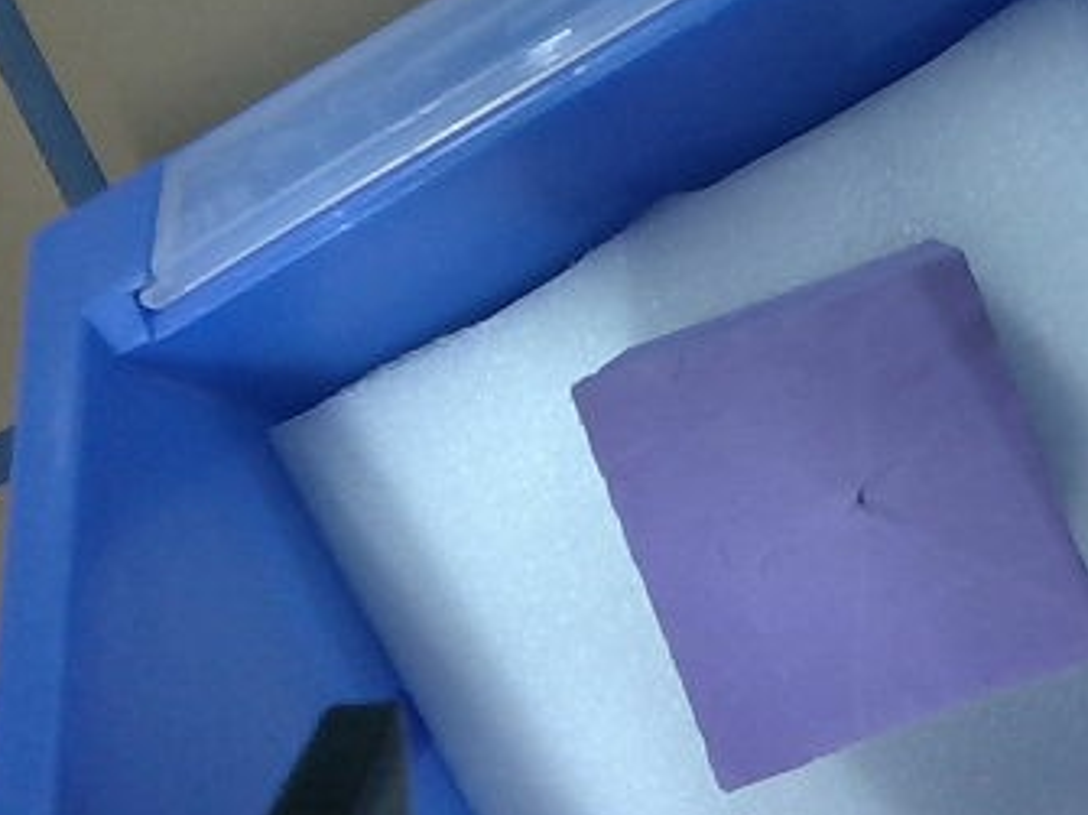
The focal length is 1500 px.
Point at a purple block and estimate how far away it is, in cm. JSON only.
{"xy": [820, 459], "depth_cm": 20.5}
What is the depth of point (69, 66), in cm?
31.6
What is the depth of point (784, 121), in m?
0.267
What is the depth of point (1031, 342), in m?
0.263
